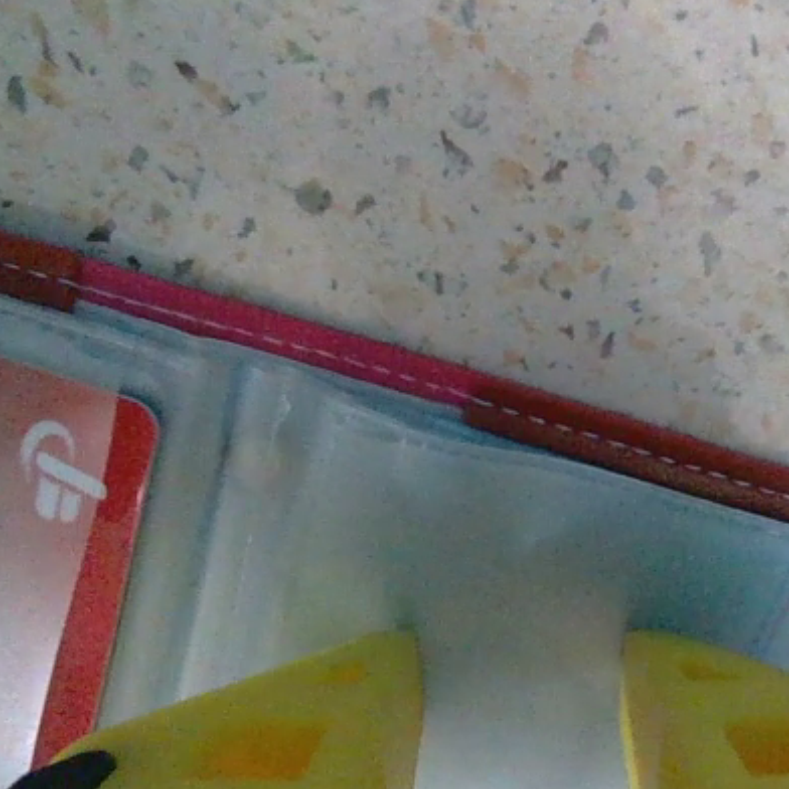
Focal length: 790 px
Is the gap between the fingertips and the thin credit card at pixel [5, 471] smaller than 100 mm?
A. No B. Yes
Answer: B
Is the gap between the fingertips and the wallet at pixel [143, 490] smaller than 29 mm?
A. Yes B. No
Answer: B
